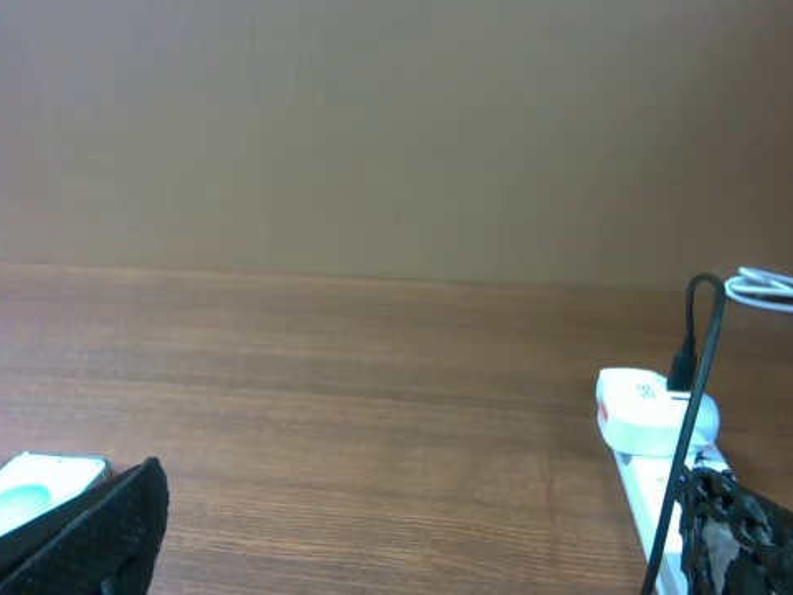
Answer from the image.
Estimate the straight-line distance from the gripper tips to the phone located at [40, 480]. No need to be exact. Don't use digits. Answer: Three hundred forty-six millimetres
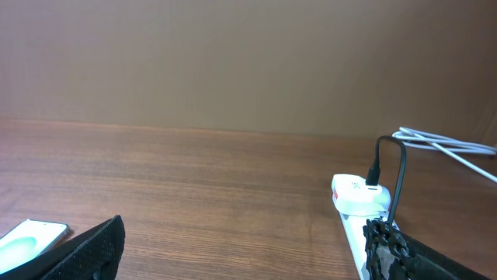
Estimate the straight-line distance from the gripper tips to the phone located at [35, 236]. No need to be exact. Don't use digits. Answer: Three hundred fifty-five millimetres
